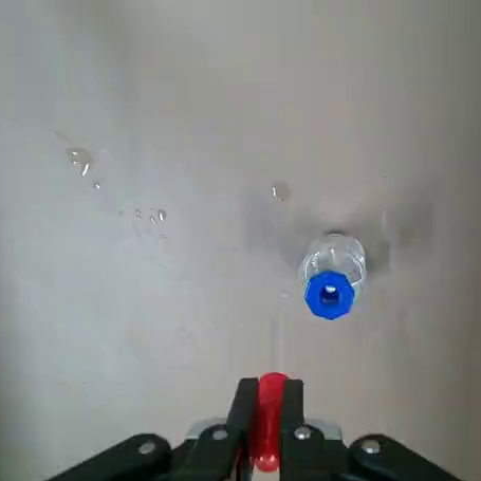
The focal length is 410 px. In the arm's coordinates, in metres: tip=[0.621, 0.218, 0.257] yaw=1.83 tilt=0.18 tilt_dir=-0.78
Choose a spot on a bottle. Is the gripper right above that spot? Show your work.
Bottle: pixel (328, 279)
Going straight down, the gripper lands at: (315, 289)
Offset right in the image ~ 0.009 m
Offset up in the image ~ 0.007 m
Image right, in the arm's axes = (cos(yaw), sin(yaw)) = (cos(1.83), sin(1.83)) = (-0.256, 0.967)
Image up, in the arm's axes = (-sin(yaw), cos(yaw)) = (-0.967, -0.256)
Move = offset right * image right + offset up * image up = 0.009 * (-0.256, 0.967) + 0.007 * (-0.967, -0.256) = (-0.009, 0.007) m
Target = tip + move = (0.621, 0.218) + (-0.009, 0.007) = (0.612, 0.225) m
Length of the move = sqrt((-0.009)**2 + 0.007**2) = 0.011 m
Lined up (within 0.02 m)? 0.011 < 0.02, so yes
